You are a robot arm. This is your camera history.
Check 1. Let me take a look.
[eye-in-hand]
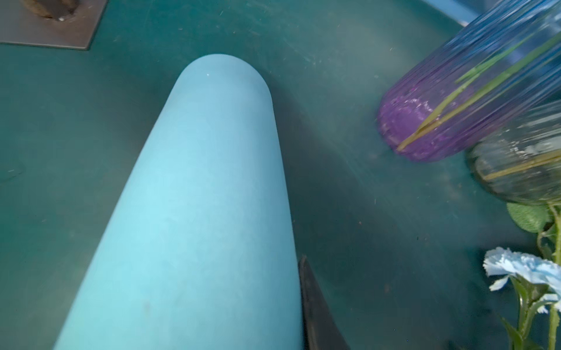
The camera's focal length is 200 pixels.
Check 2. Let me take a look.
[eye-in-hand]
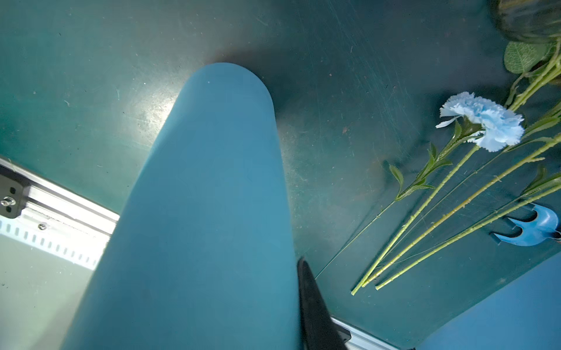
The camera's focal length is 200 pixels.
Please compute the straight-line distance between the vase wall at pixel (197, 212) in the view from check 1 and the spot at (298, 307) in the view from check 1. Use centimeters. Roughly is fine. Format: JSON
{"answer_cm": 5}

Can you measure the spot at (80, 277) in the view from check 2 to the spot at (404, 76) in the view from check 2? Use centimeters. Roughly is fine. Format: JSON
{"answer_cm": 56}

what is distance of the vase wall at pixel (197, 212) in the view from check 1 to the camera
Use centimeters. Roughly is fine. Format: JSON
{"answer_cm": 6}

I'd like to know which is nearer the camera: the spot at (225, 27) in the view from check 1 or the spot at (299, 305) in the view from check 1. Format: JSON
{"answer": "spot at (299, 305) in the view from check 1"}

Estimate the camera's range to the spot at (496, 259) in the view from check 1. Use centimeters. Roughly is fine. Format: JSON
{"answer_cm": 22}

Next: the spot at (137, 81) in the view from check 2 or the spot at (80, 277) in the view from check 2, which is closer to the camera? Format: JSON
{"answer": "spot at (137, 81) in the view from check 2"}

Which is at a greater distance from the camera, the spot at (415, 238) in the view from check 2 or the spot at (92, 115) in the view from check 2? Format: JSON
{"answer": "spot at (415, 238) in the view from check 2"}

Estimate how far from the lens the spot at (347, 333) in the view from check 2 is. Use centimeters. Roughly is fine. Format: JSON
{"answer_cm": 41}

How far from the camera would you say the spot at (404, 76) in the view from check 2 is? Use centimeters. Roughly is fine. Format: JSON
{"answer_cm": 23}

